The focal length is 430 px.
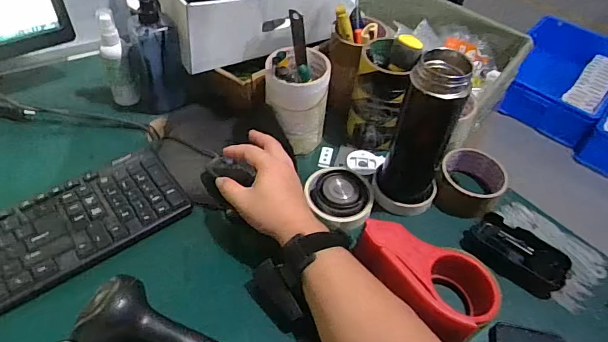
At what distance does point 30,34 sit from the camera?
0.61 m

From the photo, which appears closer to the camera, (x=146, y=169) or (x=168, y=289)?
(x=168, y=289)

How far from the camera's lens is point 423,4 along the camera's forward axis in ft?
3.29

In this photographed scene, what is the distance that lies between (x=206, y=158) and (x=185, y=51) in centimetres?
14.9

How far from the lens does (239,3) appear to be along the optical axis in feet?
1.86

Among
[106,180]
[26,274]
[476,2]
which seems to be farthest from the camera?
[476,2]

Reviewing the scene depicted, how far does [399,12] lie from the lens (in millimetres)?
1060

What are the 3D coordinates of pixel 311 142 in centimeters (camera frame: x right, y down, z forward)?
(1.1, -4.0, 61.3)

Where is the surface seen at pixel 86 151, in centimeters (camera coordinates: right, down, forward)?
(-30.4, -2.7, 60.2)

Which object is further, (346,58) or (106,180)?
(346,58)

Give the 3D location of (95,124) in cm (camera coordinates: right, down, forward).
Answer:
(-31.0, -6.9, 64.2)

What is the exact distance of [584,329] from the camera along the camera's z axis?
0.46 metres

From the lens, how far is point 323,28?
26.81 inches

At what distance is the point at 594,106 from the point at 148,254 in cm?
201.9

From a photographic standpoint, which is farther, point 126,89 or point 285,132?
point 126,89

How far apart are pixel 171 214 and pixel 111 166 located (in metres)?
0.12

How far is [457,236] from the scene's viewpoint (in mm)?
553

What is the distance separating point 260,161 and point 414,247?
0.628 ft

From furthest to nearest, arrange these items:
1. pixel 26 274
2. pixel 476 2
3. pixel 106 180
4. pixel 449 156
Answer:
pixel 476 2, pixel 449 156, pixel 106 180, pixel 26 274

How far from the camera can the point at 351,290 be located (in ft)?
1.33

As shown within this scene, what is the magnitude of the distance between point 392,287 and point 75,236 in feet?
1.17

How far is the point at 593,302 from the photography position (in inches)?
19.11

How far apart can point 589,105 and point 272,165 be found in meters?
1.94
